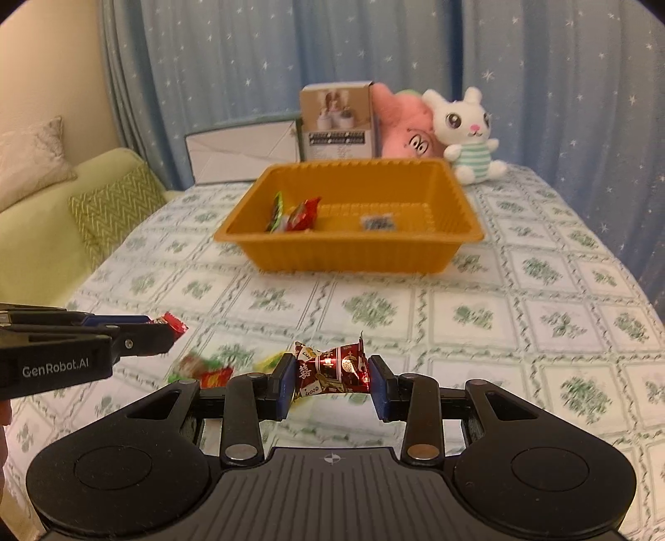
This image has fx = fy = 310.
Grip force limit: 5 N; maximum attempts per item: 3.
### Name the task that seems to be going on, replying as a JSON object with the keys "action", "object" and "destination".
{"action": "pick and place", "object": "wrapped candies", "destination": "orange tray"}

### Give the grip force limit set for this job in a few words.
5 N

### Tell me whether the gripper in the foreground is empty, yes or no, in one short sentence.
No, the gripper is holding a small wrapped item.

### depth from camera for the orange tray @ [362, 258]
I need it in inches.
Maybe 12.5 inches.

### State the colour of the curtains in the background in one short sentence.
The curtains are blue.

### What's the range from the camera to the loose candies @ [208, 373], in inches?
Roughly 9.1 inches from the viewpoint.

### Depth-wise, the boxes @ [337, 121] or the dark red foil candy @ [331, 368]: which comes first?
Closer: the dark red foil candy

